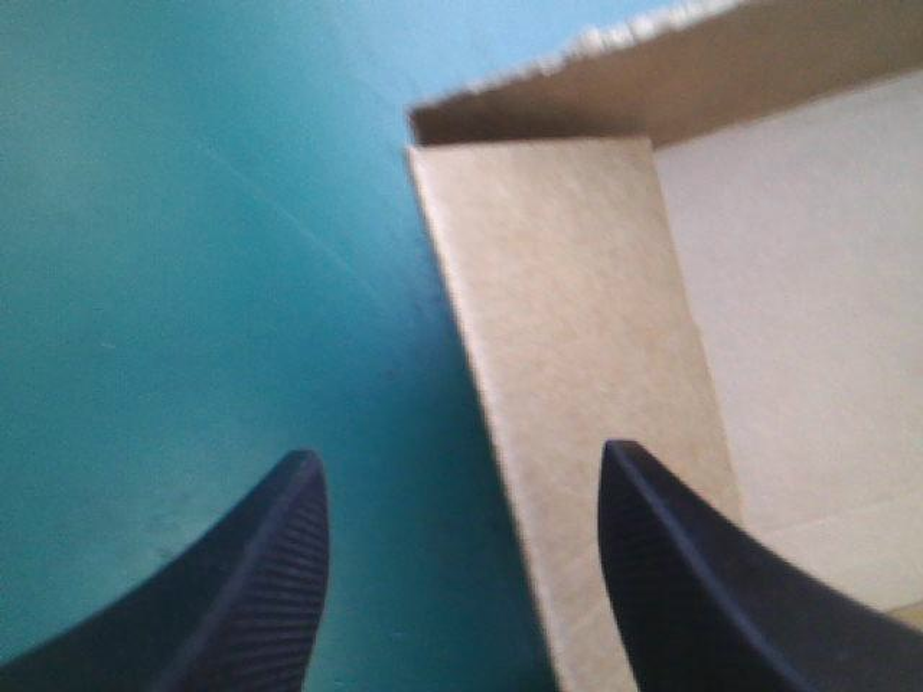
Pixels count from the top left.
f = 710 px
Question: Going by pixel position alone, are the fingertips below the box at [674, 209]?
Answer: yes

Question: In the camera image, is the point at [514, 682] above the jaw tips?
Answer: no

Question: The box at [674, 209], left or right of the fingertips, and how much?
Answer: right by 7.5 cm

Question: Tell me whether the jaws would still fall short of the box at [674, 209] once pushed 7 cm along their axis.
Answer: yes

